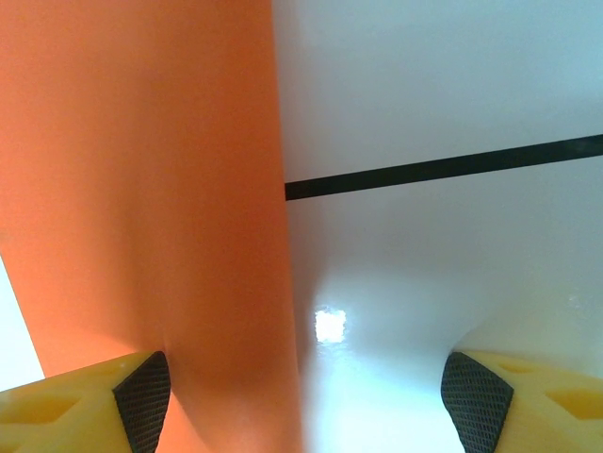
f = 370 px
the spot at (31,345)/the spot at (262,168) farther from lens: spot at (31,345)
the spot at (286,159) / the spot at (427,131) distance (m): 0.029
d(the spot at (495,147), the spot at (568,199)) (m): 0.018
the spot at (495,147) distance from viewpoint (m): 0.073
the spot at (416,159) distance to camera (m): 0.076
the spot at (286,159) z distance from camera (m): 0.081
